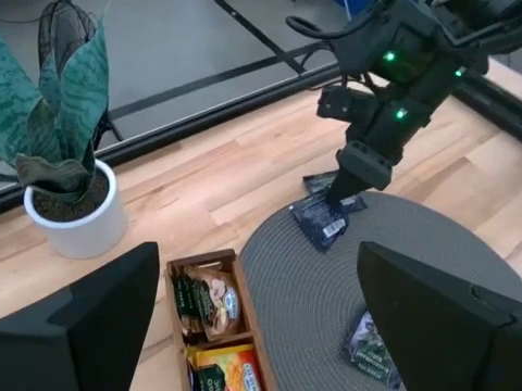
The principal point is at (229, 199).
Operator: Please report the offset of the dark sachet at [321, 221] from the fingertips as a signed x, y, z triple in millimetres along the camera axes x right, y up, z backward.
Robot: 107, -9, -335
